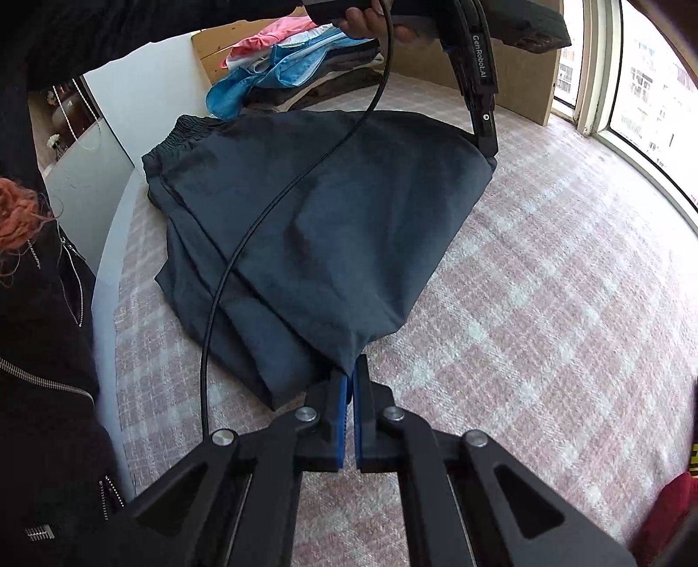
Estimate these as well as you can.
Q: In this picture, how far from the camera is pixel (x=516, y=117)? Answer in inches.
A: 11.1 in, roughly.
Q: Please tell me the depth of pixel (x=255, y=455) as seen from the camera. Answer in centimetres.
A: The camera is 6.5 cm from pixel (x=255, y=455).
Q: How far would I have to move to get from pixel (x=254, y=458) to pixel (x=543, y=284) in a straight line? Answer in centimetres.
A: ~18.0 cm
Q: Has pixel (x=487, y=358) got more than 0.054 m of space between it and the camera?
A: yes
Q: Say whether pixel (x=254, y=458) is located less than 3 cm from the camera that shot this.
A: no
